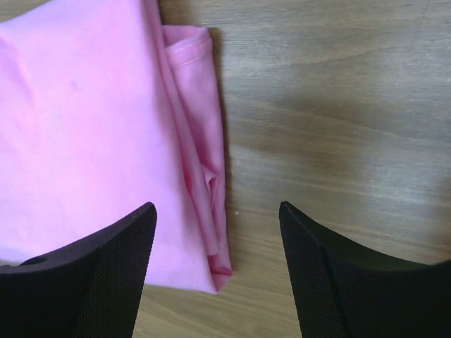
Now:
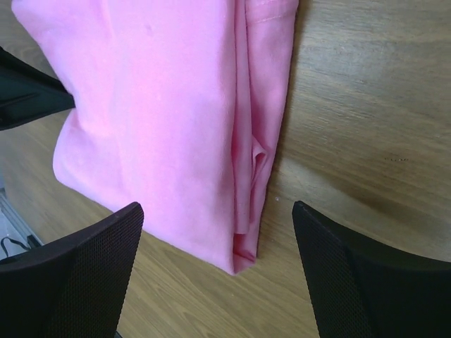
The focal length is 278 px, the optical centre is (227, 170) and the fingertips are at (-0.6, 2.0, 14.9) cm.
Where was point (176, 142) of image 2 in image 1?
[131, 185]
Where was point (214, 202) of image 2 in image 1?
[182, 234]
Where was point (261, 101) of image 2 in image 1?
[201, 131]
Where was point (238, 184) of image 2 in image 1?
[199, 210]
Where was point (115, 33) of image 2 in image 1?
[39, 92]
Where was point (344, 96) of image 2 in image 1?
[270, 113]
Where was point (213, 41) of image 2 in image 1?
[144, 89]
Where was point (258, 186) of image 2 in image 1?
[218, 207]
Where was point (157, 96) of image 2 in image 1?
[99, 148]
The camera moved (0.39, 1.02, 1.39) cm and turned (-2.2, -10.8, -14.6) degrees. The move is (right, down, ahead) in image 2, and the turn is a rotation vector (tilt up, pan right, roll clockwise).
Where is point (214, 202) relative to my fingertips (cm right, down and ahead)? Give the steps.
Match in image 1: (182, 234)
Lens distortion: small
Without the rotation = (182, 234) rotated by (2.2, 10.8, 14.6) degrees = (221, 215)
Shift in y = 215 - 202 = 13 px
Pixels from centre = 215 - 170 = 45 px
Depth = (focal length * move down - pixels from centre * move ahead) / shift = (278 * 1.02 - 45 * 1.39) / 13 = (283.56 - 62.55) / 13 = 221.01 / 13 = 17.0 cm
Right of the camera = (x - centre x) * depth / focal length = (214 - 227) * 17.0 / 278 = -0.8 cm
Down from the camera = (y - centre y) * depth / focal length = (202 - 170) * 17.0 / 278 = 2.0 cm
Offset = (right, down, depth) - fingertips = (-0.8, 2.0, 17.0) - (-0.6, 2.0, 14.9) = (-0.2, 0.0, 2.1) cm
Would the fingertips close on that exact spot? maybe
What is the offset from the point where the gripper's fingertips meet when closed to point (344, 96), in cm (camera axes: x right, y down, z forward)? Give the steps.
Match in image 1: (270, 113)
Lens distortion: small
Without the rotation = (270, 113) rotated by (2.2, 10.8, 14.6) degrees = (342, 119)
Shift in y = 119 - 96 = 23 px
Pixels from centre = 119 - 170 = -51 px
Depth = (focal length * move down - pixels from centre * move ahead) / shift = (278 * 1.02 - (-51) * 1.39) / 23 = (283.56 - (-70.89)) / 23 = 354.45 / 23 = 15.4 cm
Right of the camera: about 6.6 cm
Down from the camera: about -4.2 cm
Offset = (right, down, depth) - fingertips = (6.6, -4.2, 15.4) - (-0.6, 2.0, 14.9) = (7.2, -6.2, 0.5) cm
Would the fingertips close on that exact spot? no
